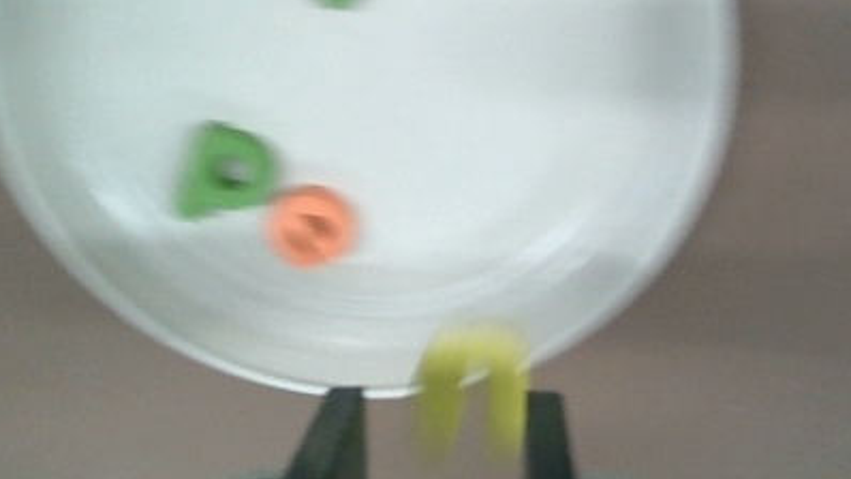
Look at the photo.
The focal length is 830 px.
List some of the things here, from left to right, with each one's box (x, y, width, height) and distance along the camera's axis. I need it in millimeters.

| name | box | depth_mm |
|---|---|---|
| green letter piece | [177, 122, 101, 96] | 251 |
| orange round piece | [265, 186, 92, 81] | 255 |

